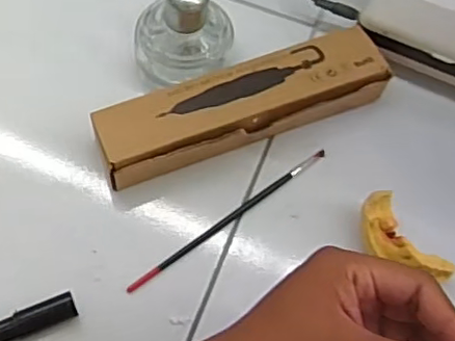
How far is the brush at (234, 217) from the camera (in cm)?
43.4
